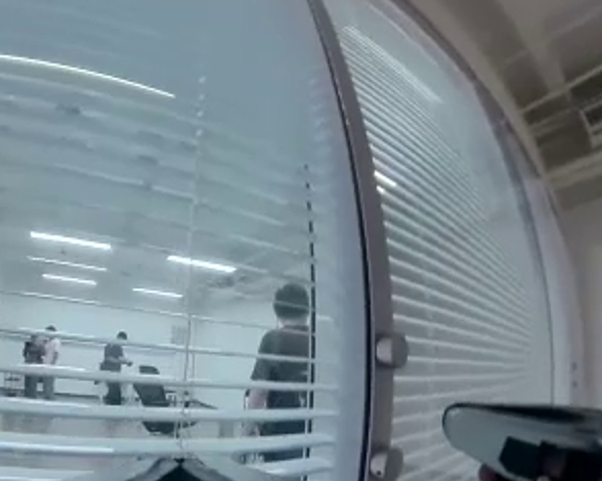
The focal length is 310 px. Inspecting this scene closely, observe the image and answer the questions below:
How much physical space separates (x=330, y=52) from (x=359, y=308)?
33.5 centimetres

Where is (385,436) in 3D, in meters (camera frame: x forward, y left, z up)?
(0.249, -0.086, -0.164)

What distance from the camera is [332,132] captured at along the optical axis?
35.5 centimetres

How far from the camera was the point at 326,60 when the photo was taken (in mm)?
411

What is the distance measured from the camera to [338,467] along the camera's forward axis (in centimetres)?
22.4

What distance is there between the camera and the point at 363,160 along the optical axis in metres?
0.355

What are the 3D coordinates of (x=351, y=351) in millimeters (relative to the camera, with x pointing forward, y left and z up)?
(267, -47, -92)

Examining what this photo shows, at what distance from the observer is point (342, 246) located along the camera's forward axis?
0.304 meters

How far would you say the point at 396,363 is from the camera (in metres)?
0.270

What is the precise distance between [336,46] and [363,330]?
0.384 metres

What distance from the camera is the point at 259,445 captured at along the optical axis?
0.185 metres

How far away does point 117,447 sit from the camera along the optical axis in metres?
0.125

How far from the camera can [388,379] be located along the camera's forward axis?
0.886ft

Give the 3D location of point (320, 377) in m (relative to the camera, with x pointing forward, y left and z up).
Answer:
(0.248, -0.021, -0.111)
